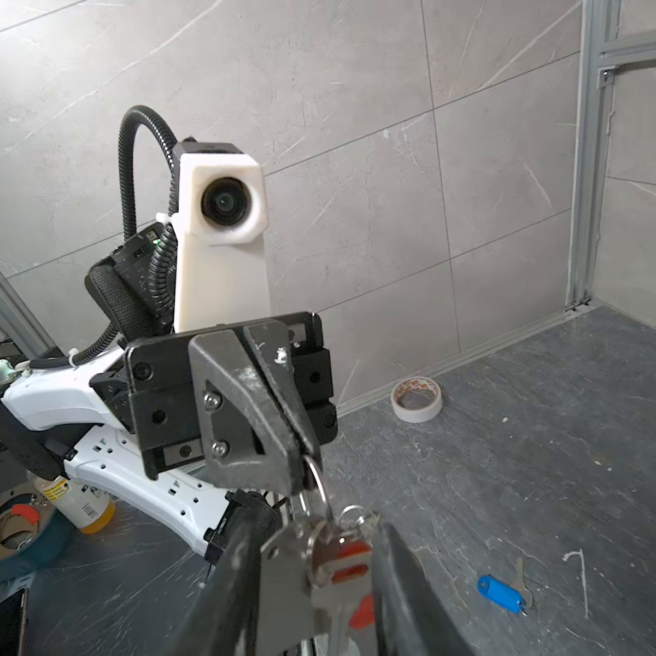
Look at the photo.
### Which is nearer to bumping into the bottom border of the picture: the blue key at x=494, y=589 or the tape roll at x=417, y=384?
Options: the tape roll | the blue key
the blue key

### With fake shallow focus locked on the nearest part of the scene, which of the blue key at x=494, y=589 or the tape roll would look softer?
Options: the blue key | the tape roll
the tape roll

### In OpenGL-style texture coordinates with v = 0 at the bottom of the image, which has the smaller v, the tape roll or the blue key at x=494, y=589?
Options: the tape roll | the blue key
the blue key

